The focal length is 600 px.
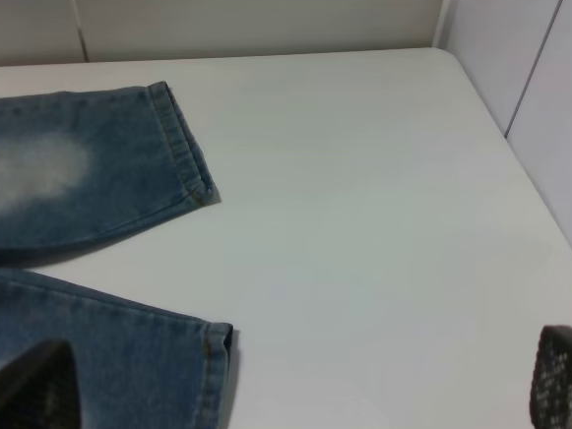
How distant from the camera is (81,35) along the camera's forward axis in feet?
2.15

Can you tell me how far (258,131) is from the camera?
580 mm

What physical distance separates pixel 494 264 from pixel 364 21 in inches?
13.85

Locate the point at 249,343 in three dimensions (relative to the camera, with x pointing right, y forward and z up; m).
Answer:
(-0.026, 0.419, -0.091)

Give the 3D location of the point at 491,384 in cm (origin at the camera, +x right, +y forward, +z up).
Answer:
(13.9, 40.6, -11.5)

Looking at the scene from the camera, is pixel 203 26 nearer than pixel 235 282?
No

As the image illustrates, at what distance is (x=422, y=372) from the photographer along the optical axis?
0.41 meters

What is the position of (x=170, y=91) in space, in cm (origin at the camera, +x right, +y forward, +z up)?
(-11.6, 61.1, 12.4)

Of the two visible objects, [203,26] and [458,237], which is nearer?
[458,237]

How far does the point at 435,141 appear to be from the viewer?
0.58 metres

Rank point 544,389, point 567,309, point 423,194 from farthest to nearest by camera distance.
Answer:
point 423,194 > point 567,309 > point 544,389

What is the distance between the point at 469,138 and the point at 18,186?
413 millimetres

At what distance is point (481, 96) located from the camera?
651mm

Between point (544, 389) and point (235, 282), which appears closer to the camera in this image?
point (544, 389)

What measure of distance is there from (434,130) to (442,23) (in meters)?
0.19

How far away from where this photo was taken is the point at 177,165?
0.54 meters

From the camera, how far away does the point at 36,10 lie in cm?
62.8

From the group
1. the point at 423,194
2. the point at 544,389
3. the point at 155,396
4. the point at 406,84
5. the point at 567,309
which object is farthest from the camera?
the point at 406,84

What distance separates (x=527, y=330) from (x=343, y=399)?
14.9 cm

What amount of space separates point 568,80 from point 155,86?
0.38 m

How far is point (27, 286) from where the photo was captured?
431 mm

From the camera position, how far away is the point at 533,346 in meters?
0.43
